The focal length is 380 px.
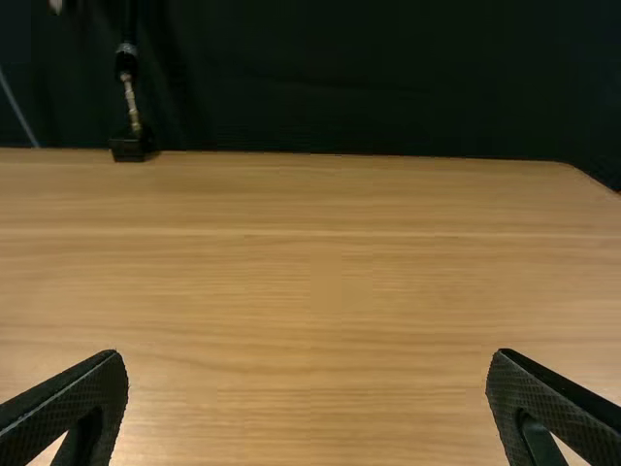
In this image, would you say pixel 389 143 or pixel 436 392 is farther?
pixel 389 143

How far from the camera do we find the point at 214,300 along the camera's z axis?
0.322 meters

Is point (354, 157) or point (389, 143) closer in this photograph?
point (354, 157)

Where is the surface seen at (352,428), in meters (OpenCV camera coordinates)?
(0.030, 0.120, 0.232)

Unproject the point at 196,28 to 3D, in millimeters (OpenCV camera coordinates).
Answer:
(-178, -341, 616)

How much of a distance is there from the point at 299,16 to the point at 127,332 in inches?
21.58

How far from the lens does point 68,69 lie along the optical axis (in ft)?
2.027

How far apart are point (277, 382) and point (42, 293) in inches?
8.79

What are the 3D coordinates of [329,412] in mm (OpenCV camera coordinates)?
(16, 114, 241)

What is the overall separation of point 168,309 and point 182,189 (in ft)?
0.730

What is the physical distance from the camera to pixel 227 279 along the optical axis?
1.138ft

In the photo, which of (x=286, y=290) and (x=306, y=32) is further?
(x=306, y=32)

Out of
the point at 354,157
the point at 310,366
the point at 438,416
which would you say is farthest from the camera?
the point at 354,157

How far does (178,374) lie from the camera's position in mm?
260

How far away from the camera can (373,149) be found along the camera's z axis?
28.30 inches

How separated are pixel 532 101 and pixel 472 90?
0.114 meters

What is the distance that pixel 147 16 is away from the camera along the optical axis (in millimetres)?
607

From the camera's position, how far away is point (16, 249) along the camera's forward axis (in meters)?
0.374

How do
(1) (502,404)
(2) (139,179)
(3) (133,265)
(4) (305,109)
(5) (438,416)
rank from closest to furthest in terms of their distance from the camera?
1. (1) (502,404)
2. (5) (438,416)
3. (3) (133,265)
4. (2) (139,179)
5. (4) (305,109)

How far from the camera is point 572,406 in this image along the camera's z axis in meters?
0.065

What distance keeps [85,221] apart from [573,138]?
822 millimetres

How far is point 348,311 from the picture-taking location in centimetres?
31.8

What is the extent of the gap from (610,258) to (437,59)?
41.4 centimetres
